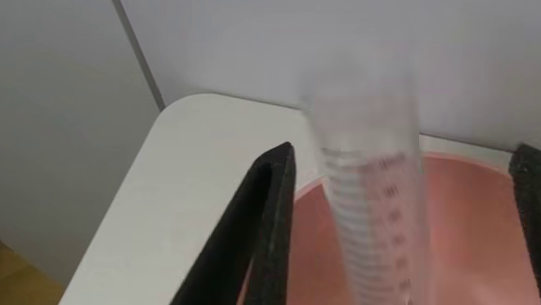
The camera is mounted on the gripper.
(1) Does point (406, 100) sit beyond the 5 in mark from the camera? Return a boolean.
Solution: True
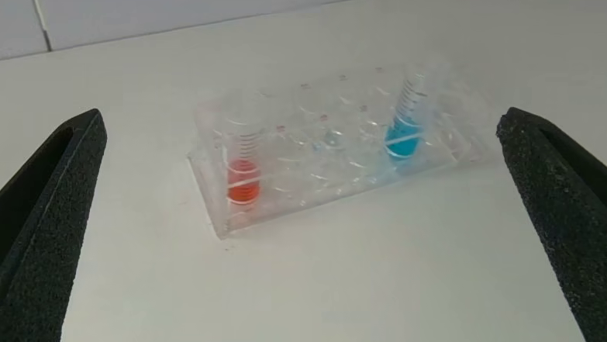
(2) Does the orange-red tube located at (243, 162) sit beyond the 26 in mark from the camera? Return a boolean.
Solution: False
